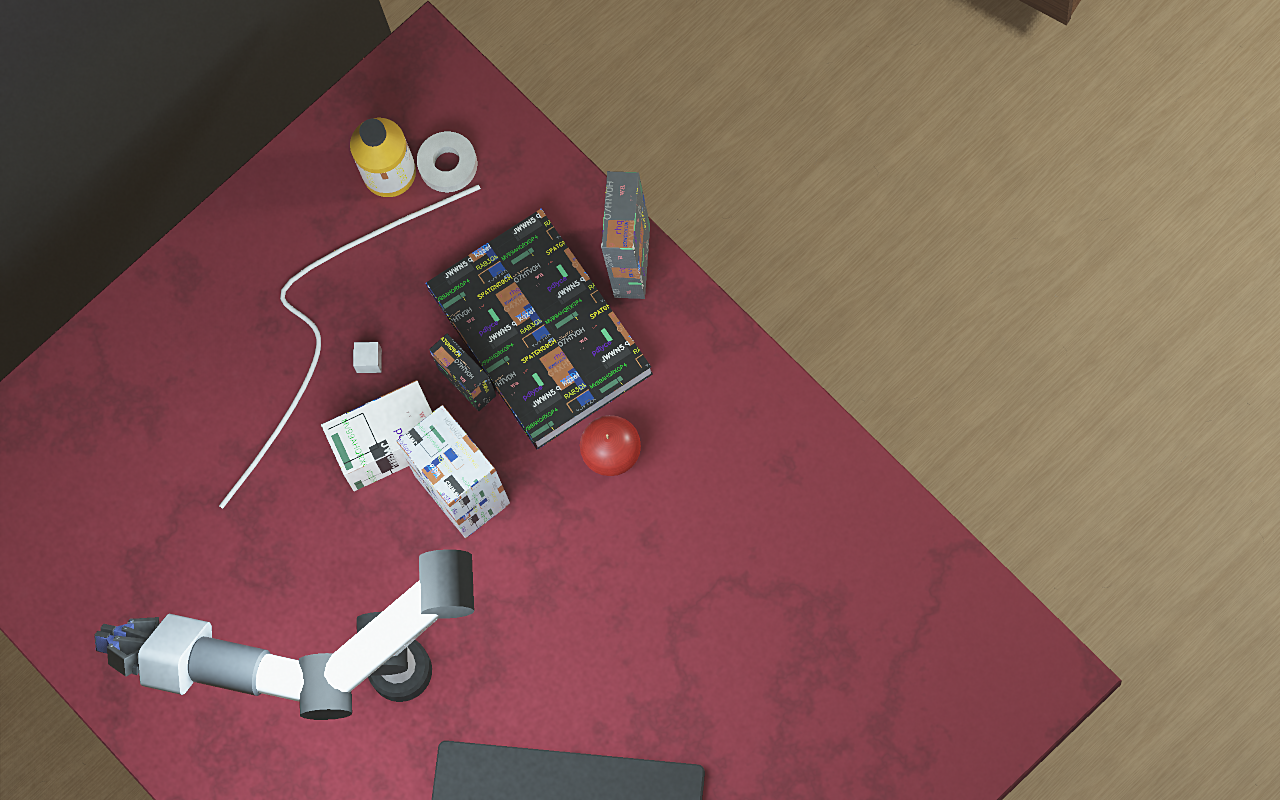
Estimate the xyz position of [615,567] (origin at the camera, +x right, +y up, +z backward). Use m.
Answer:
(-0.028, -0.193, -3.844)

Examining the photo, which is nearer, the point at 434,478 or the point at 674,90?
the point at 434,478

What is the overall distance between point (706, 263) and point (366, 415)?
103.7 cm

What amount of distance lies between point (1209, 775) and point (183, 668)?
160.7cm

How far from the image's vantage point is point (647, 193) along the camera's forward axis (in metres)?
4.805

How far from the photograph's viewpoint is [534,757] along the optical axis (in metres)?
3.775

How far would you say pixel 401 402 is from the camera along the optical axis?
12.601 ft

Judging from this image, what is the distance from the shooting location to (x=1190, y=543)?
4.600m

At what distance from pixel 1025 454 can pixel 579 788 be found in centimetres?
113.7

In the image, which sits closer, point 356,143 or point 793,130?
point 356,143

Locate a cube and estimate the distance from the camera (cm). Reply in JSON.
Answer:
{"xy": [367, 357], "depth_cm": 390.8}

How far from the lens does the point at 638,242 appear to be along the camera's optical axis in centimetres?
382.1

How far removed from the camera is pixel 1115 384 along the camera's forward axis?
15.329 feet

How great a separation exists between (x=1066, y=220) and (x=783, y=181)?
0.407m

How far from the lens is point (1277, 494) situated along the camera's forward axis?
4610mm

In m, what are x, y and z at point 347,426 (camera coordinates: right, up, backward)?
(-0.336, -0.030, -3.838)

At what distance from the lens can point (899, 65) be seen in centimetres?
483.2
